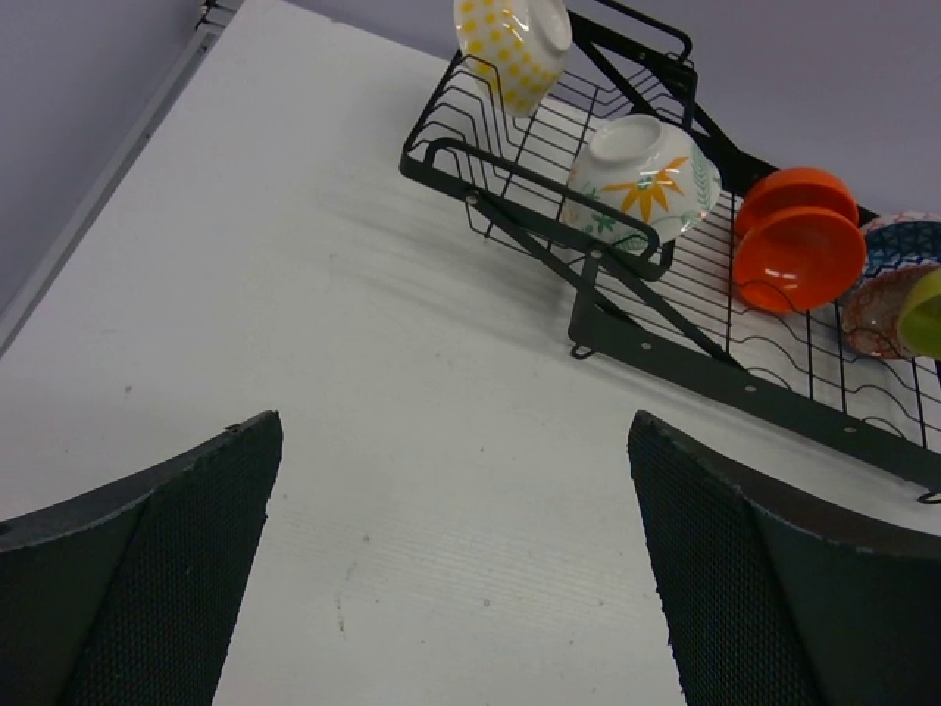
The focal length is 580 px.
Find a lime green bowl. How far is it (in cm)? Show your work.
Pixel: (919, 319)
Endpoints: (918, 281), (918, 353)
Apparent size = 353 - 281 = 72 px
Actual size ≈ 6.4 cm
Depth = focal length × actual size / apparent size = 580 × 6.4 / 72 = 51.6 cm
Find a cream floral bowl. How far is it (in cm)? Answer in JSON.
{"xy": [641, 165], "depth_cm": 39.2}
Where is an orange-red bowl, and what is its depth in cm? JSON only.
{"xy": [802, 256], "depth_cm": 55.3}
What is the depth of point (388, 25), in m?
0.625
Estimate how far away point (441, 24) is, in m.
0.614
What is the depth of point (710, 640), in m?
0.095
